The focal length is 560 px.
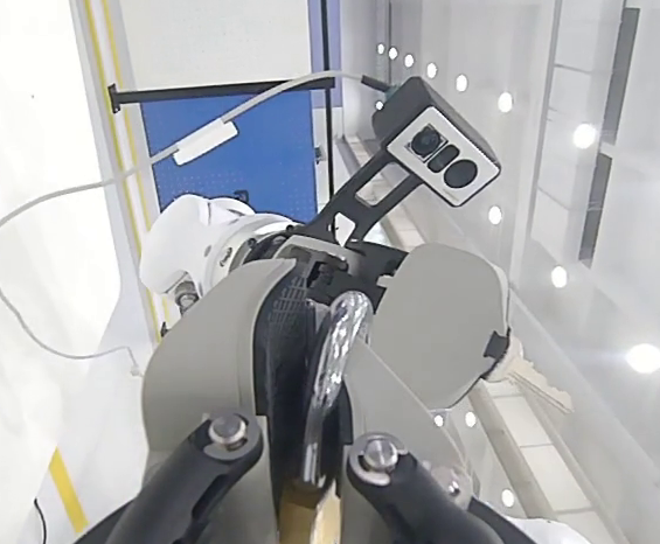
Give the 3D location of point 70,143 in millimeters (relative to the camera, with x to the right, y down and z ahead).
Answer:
(-270, -135, 581)

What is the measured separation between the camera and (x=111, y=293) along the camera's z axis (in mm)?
709

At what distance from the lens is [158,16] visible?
9.563ft

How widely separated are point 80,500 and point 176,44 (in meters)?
2.29

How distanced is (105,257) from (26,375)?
279 mm

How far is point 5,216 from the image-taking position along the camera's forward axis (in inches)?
16.49

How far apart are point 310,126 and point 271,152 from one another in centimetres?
26.7

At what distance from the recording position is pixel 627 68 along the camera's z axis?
6.29 m

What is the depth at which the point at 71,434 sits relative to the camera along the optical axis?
88.17 inches

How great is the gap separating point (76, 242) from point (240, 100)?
9.028ft

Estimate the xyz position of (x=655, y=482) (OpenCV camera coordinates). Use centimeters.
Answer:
(361.4, 232.7, 598.9)

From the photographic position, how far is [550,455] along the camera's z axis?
281.03 inches

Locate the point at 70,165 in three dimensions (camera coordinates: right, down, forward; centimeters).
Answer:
(-26.9, -11.1, 57.7)

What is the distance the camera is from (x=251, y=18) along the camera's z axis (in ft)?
9.65

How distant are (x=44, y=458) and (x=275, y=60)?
287.5 centimetres

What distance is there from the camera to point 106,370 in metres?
2.75

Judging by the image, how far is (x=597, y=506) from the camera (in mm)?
6699
